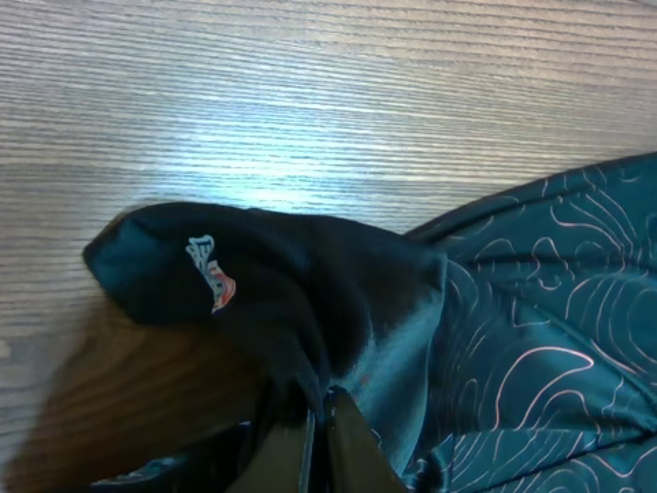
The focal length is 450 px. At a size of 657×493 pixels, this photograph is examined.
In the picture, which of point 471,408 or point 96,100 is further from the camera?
point 471,408

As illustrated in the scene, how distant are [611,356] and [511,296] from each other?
117mm

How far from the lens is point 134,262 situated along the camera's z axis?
0.778 feet

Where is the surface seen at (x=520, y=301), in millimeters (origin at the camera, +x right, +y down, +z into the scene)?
(142, 41, 330)

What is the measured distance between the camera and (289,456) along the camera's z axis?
6.2cm

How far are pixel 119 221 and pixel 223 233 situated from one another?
0.06 meters

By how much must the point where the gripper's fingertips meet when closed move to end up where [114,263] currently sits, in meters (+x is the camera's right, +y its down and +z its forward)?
(-0.112, -0.025, 0.139)

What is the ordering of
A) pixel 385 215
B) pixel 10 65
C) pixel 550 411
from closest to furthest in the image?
pixel 10 65 < pixel 385 215 < pixel 550 411

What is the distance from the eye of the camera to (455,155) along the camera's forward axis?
0.32 m

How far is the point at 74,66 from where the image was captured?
0.23 meters

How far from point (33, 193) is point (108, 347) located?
8.9 cm

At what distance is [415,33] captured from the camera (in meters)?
0.30

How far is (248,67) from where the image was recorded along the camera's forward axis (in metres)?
0.26

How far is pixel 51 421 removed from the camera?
0.23 metres

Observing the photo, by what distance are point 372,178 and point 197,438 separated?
0.19m

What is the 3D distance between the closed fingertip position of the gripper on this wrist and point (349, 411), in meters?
0.02

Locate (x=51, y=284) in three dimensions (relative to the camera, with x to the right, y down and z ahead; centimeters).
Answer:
(-14.4, 2.0, 22.7)

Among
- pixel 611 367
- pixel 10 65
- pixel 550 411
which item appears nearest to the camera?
pixel 10 65

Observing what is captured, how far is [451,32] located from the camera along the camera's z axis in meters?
0.31

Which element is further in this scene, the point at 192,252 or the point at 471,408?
the point at 471,408

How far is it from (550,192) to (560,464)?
207 millimetres

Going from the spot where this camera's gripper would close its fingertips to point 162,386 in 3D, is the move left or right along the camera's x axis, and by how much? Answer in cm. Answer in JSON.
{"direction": "left", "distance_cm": 9.2}

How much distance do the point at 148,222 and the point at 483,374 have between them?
0.793 feet

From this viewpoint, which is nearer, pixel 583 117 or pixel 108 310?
pixel 108 310

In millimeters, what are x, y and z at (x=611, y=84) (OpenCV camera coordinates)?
(238, -137, 375)

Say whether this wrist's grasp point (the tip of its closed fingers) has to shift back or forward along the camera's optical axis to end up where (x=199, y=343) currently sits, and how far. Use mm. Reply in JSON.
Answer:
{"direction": "forward", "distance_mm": 160}

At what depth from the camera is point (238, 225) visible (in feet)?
0.80
